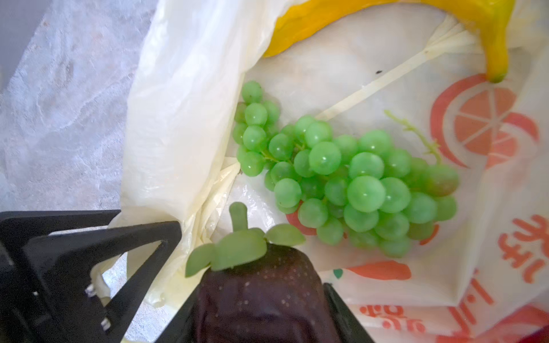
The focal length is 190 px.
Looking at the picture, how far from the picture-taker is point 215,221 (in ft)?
0.594

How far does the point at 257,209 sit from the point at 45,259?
0.131m

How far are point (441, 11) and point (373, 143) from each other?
0.133m

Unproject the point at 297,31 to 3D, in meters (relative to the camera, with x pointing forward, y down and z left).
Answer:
(0.159, -0.116, -0.026)

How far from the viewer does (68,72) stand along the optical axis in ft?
0.772

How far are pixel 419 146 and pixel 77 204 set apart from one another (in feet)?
1.157

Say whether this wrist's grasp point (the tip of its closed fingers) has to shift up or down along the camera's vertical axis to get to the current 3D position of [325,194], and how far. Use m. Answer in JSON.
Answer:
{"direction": "up", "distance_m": 0.042}

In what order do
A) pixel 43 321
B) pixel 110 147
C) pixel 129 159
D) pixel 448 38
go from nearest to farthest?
pixel 43 321, pixel 129 159, pixel 448 38, pixel 110 147

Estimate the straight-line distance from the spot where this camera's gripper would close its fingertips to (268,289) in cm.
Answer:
3.3

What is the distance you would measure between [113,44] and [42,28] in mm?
115

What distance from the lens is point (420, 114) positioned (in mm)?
155

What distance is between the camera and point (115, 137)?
0.716ft

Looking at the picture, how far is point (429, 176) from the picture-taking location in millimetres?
112

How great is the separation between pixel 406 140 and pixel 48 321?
23.0cm

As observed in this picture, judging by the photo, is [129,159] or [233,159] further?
[233,159]

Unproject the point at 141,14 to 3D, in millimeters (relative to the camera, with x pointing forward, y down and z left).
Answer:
(220, -178, 141)

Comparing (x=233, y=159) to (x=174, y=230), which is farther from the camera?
(x=233, y=159)

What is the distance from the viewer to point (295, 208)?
14.2cm

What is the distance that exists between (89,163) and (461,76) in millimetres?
368

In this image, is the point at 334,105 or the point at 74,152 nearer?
the point at 334,105

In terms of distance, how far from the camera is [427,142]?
15.2cm

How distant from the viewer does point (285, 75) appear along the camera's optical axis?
7.03 inches

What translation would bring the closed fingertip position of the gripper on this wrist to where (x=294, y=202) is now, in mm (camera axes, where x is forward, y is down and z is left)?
(35, -37, -18)

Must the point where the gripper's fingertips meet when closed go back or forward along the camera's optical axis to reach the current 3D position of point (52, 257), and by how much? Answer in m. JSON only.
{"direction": "back", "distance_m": 0.021}

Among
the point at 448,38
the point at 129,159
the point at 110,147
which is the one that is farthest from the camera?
the point at 110,147

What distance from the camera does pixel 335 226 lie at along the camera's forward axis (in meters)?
0.128

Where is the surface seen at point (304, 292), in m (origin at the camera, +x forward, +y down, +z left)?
(0.068, 0.036, -0.014)
